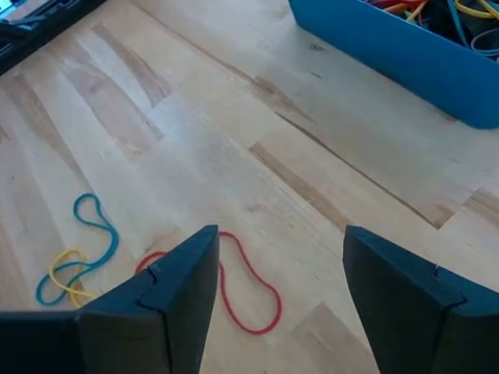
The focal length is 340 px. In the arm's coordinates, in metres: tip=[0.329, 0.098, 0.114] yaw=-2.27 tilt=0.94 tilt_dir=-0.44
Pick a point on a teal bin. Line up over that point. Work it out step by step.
Teal bin: at (481, 89)
Going straight down, the gripper lands at: (338, 312)
Error right in the picture ~ 0.112 m
Error up in the picture ~ 0.125 m
Picture right, in the arm's axes = (cos(yaw), sin(yaw)) = (cos(-2.27), sin(-2.27)) = (-0.644, -0.765)
Picture up, in the arm's axes = (-sin(yaw), cos(yaw)) = (0.765, -0.644)
Move = error right * picture right + error up * picture up = 0.112 * (-0.644, -0.765) + 0.125 * (0.765, -0.644) = (0.023, -0.166) m
Target = tip + move = (0.329, 0.098) + (0.023, -0.166) = (0.352, -0.068) m
Distance to move = sqrt(0.023**2 + (-0.166)**2) = 0.168 m
Lined up to begin with (within 0.02 m)? 0.168 >= 0.02, so no
